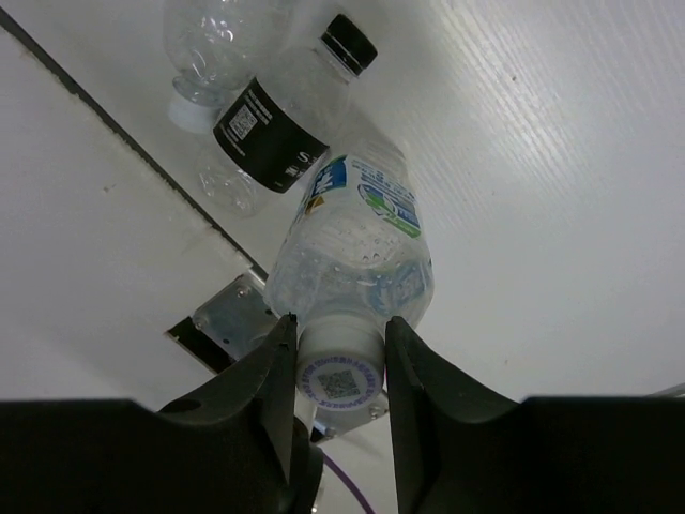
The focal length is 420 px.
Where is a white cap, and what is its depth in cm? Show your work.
Pixel: (340, 352)
Opposite edges: (340, 314), (340, 410)
Apparent size = 410 - 314 = 96 px
Real size ~ 2.9 cm
Distance = focal length * real size / apparent size = 420 * 2.9 / 96 = 12.7 cm
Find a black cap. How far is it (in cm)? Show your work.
Pixel: (344, 38)
Opposite edges: (329, 24), (369, 64)
Apparent size = sqrt((369 - 329)**2 + (64 - 24)**2) = 57 px
Real size ~ 3.1 cm
Distance = focal length * real size / apparent size = 420 * 3.1 / 57 = 22.8 cm
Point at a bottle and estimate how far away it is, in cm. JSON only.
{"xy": [353, 268], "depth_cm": 15.4}
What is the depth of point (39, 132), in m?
0.32
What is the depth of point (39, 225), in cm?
36.1
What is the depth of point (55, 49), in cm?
28.9
